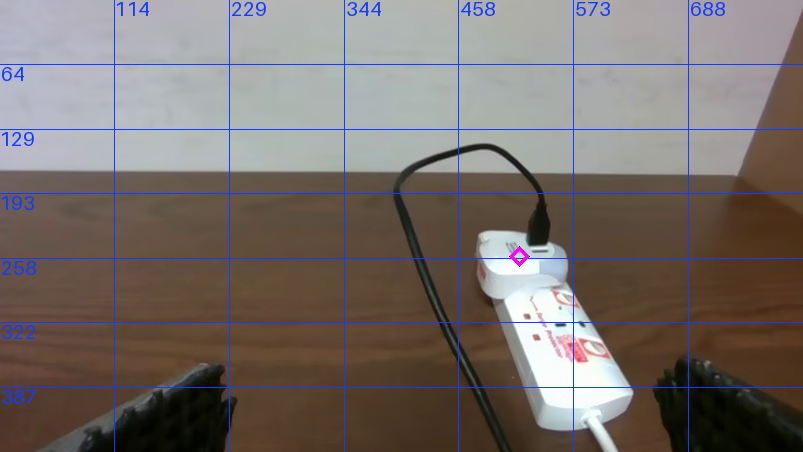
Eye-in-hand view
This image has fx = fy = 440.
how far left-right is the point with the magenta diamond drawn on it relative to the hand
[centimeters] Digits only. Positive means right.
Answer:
+6.7
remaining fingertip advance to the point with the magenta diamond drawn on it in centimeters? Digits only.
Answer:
24.3
